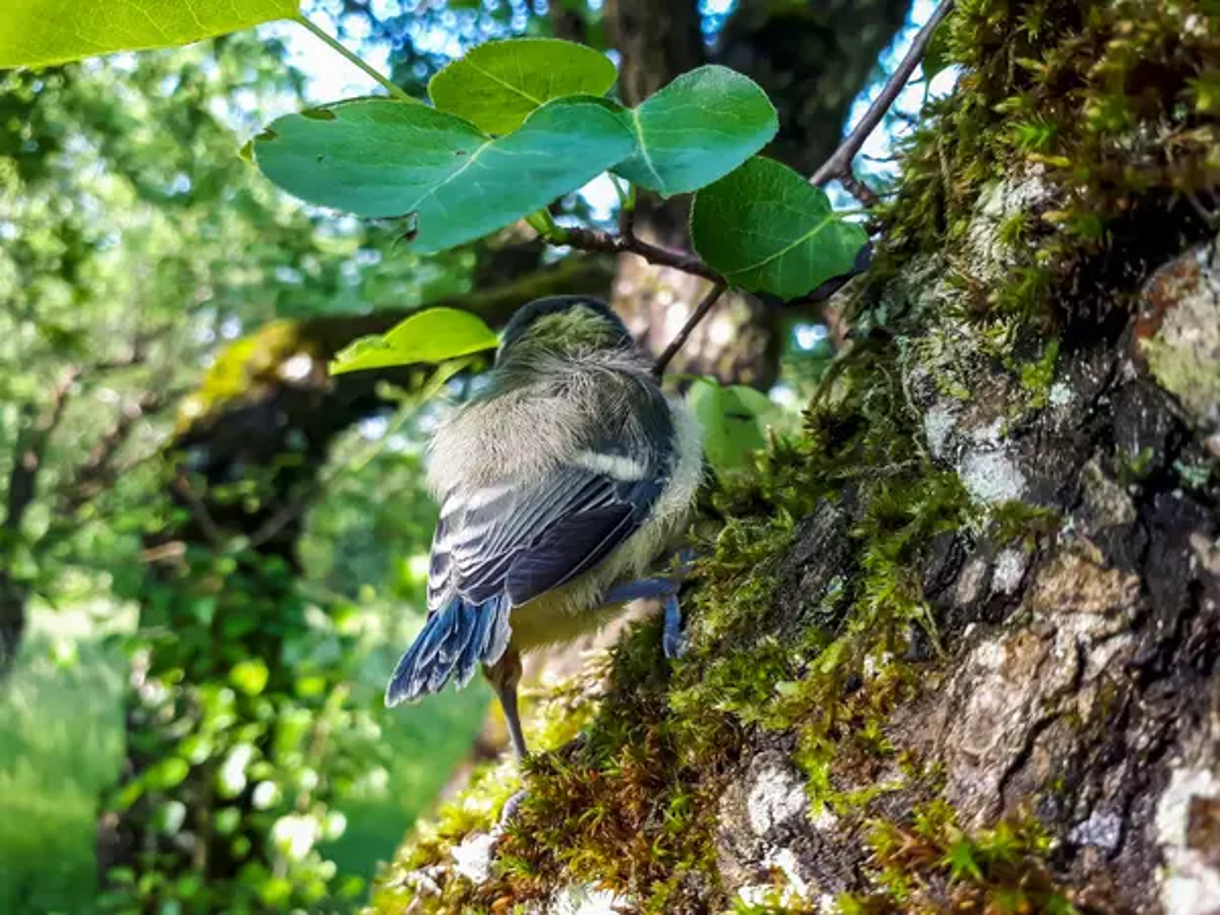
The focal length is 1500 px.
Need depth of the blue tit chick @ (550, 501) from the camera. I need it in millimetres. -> Somewhere near 305 mm.
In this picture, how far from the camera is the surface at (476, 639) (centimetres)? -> That's 29.1 cm.
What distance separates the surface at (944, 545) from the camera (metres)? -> Roughly 0.218 m from the viewpoint.
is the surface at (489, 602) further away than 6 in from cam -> yep
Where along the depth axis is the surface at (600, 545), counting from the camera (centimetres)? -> It's 30.1 cm away.
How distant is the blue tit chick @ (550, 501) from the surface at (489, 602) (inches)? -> Around 1.0 in.
